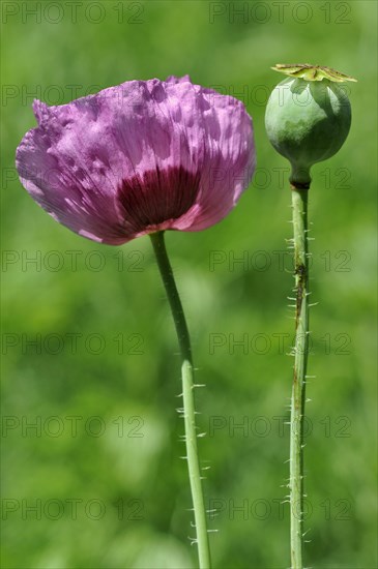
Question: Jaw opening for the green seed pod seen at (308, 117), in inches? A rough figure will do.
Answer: ~1 inch

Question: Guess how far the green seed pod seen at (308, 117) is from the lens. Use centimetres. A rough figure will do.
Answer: ~60 centimetres

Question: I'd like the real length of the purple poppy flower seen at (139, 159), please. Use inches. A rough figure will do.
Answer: ~3 inches

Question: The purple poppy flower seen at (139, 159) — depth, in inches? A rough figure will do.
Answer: ~26 inches

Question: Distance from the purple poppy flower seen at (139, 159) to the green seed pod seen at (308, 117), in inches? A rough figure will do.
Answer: ~3 inches

